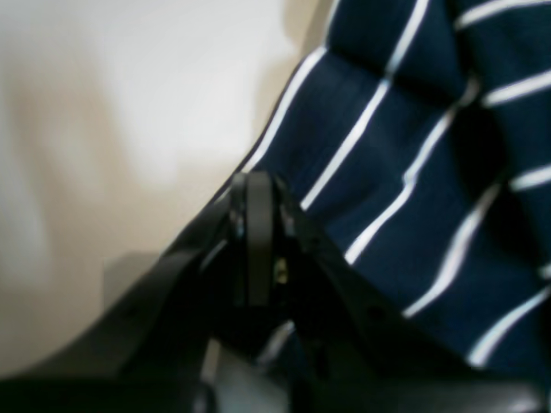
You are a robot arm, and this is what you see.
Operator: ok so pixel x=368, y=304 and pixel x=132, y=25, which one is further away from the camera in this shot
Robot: Pixel x=132, y=25.
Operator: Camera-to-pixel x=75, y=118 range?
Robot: 13.6 cm.
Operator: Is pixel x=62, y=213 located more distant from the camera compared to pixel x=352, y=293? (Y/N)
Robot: Y.
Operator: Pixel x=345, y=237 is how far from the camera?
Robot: 13.7 cm.
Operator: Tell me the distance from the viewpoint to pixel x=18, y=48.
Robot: 14.5 cm.
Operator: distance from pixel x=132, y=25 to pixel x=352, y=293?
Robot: 14.9 cm.
